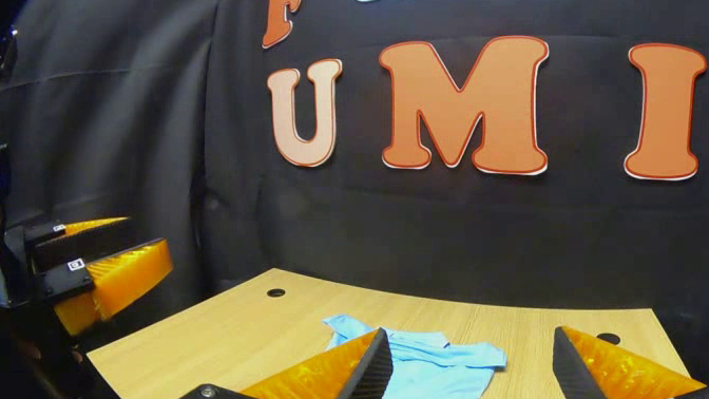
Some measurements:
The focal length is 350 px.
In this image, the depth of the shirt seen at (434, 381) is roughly 45.4 centimeters.
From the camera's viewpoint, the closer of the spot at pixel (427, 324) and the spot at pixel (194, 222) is the spot at pixel (427, 324).
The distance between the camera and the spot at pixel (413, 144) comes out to 70.1 centimeters.
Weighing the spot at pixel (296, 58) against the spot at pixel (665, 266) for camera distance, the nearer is the spot at pixel (665, 266).
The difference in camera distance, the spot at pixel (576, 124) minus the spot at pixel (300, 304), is -28.4 centimeters.
